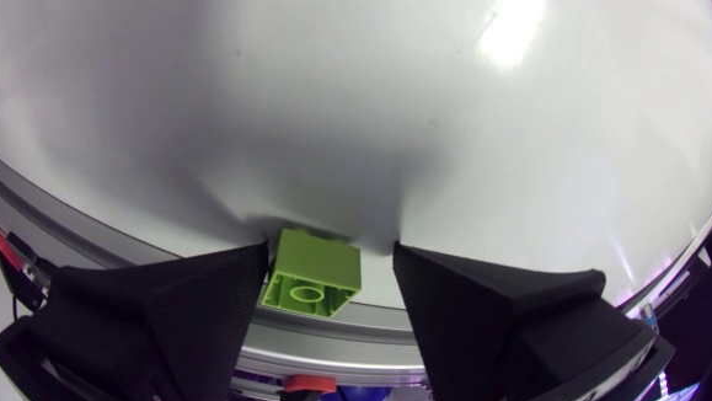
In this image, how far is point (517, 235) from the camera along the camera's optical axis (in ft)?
0.383

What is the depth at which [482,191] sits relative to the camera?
0.096 m

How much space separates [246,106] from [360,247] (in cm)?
7.3

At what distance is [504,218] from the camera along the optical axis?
4.23 inches

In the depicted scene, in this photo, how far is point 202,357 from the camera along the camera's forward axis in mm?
57

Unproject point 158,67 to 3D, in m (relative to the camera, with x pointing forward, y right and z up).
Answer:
(0.059, -0.057, 0.038)

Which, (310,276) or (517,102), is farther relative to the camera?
(310,276)

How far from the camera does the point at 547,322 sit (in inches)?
1.79

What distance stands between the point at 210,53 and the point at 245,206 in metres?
0.057

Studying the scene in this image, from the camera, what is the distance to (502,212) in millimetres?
105

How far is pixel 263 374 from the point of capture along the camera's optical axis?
160 millimetres

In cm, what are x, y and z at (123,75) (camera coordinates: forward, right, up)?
(5.9, -7.3, 3.8)

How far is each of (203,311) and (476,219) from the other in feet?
0.331

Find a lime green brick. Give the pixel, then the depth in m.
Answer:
(310, 277), 0.093 m

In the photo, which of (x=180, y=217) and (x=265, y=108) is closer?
(x=265, y=108)

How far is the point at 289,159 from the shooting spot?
8.4 cm

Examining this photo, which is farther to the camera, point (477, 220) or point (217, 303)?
point (477, 220)

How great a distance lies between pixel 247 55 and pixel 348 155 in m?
0.041
